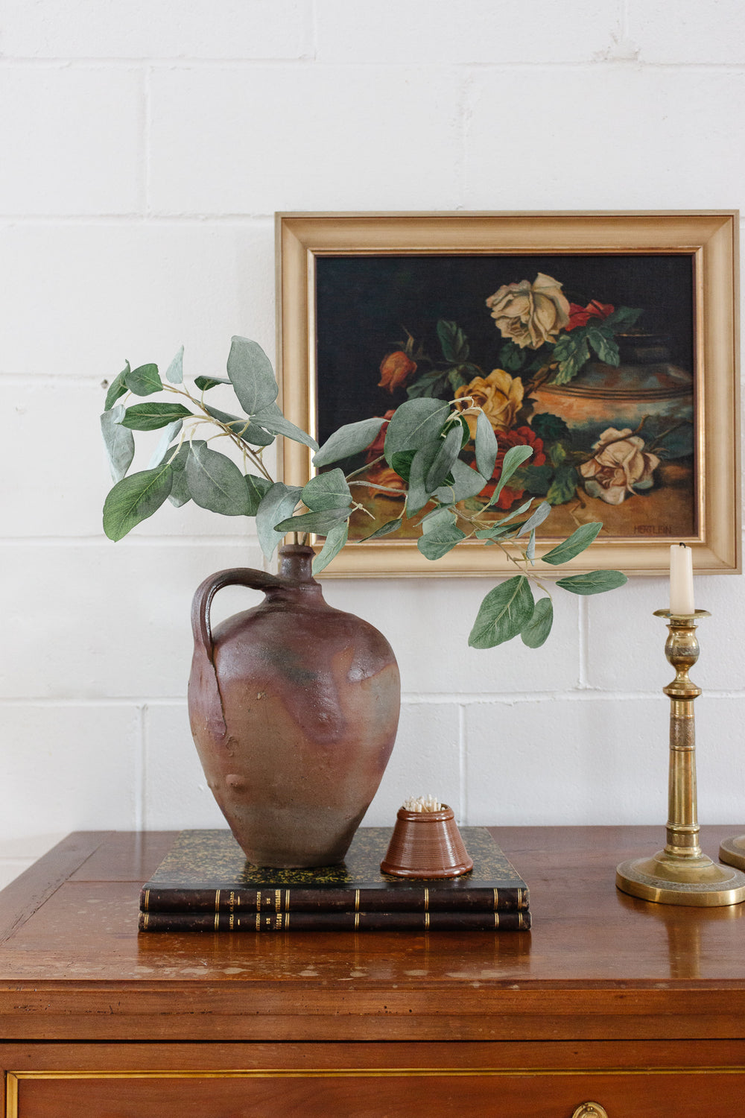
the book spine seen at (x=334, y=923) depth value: 3.9 ft
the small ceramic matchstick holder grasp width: 0.3 ft
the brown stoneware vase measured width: 0.7 ft
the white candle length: 0.3 ft
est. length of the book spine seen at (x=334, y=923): 1.3 ft
